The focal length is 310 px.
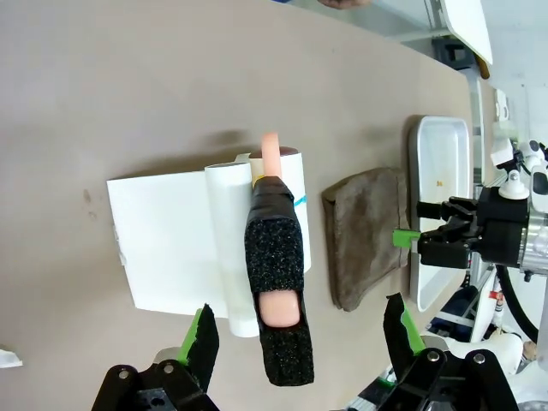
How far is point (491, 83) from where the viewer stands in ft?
8.174

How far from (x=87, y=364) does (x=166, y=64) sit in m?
0.251

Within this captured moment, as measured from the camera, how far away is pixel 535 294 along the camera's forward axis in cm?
241.5

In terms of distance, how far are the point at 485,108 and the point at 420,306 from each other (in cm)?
147.4

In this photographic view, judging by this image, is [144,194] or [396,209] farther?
[396,209]

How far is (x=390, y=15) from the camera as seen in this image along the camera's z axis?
1.896 meters

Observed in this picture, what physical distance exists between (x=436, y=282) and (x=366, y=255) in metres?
0.311

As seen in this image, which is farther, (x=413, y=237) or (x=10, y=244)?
(x=413, y=237)

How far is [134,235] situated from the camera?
205 mm

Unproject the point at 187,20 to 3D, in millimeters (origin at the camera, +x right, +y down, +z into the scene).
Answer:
(-73, -159, 222)

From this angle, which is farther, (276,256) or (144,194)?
(144,194)

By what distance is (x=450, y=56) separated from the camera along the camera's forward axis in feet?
8.267

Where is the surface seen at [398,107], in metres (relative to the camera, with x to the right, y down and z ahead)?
(0.192, -0.159, 0.438)

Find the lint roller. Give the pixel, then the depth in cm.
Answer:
(274, 258), 11.1 cm

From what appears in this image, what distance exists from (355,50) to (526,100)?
318.5 cm

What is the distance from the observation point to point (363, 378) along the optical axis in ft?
1.570

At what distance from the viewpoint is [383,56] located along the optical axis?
0.402 meters

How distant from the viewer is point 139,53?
0.666ft
